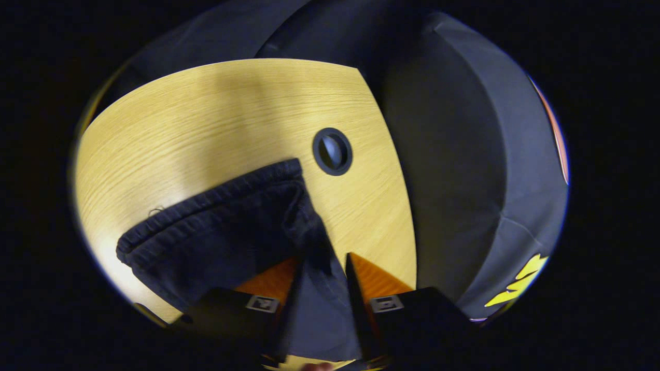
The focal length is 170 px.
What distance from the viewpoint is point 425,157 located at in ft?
0.848

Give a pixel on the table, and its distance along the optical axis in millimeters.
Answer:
[205,118], 106 millimeters

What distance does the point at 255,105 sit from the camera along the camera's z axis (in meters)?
0.137

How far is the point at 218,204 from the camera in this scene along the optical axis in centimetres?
11.0

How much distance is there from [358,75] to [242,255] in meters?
0.363

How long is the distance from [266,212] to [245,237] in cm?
3.2

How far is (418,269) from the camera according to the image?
40.5 centimetres

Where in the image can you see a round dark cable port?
[332, 151]

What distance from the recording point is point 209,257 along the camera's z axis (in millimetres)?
97

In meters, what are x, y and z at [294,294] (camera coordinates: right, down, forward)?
(-0.020, 0.068, 0.072)

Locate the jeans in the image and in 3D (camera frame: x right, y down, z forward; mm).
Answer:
[221, 232], at (-88, 43, 109)

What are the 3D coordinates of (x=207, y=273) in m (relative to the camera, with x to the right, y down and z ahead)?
(-0.104, 0.084, 0.092)

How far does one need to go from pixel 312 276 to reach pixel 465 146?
29.6cm

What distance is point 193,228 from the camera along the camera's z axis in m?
0.093

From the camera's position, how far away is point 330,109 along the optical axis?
202 millimetres

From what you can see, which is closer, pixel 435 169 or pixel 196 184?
pixel 196 184

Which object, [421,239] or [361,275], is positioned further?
[421,239]

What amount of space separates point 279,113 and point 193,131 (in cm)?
9.2

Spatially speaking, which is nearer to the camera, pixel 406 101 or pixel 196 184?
pixel 196 184

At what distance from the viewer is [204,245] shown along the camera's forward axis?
3.81 inches
